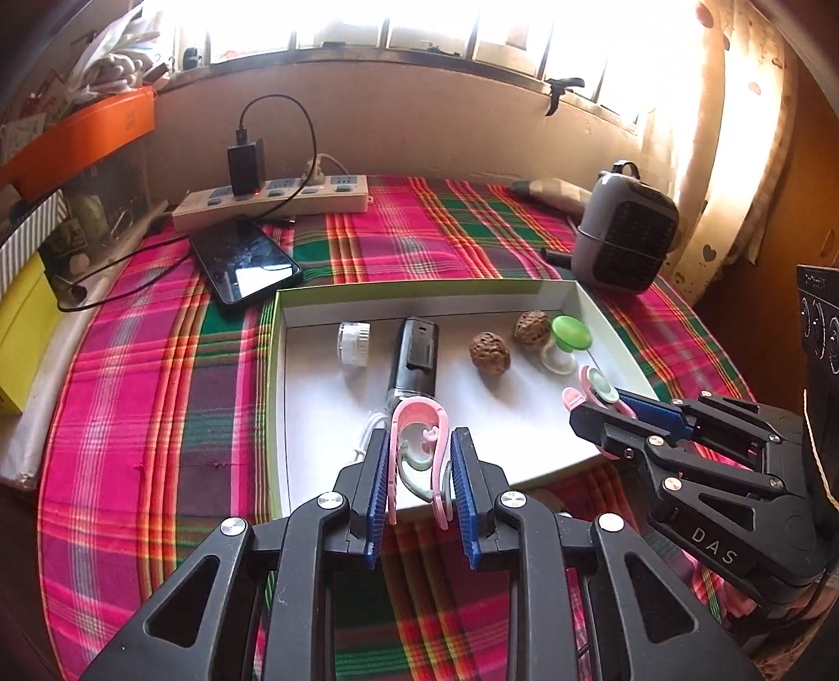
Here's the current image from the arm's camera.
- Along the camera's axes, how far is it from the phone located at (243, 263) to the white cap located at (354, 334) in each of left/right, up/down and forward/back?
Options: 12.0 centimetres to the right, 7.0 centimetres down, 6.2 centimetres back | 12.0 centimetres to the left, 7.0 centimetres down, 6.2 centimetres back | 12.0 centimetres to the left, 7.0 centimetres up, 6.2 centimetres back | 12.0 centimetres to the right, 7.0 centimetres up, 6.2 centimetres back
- 12.0 centimetres to the right, 7.0 centimetres down, 6.2 centimetres back
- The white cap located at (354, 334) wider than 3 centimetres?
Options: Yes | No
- No
